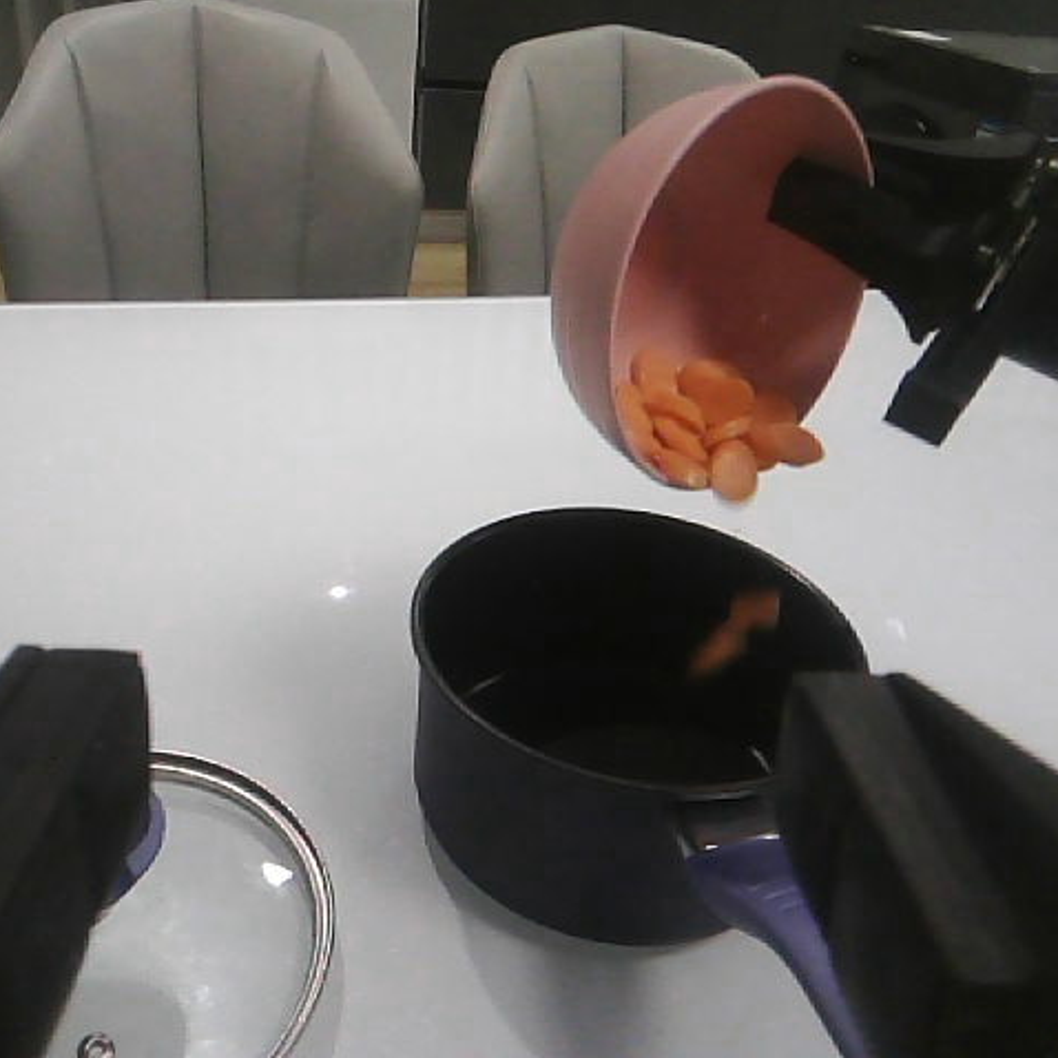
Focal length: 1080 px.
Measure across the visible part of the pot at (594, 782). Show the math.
Real size ≈ 17.6 cm
Edges: (637, 945), (640, 513)
Size in pixels = √((640 − 637)² + (945 − 513)²) = 432 px
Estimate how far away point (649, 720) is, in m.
0.49
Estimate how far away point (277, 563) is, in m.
0.58
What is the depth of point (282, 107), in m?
1.30
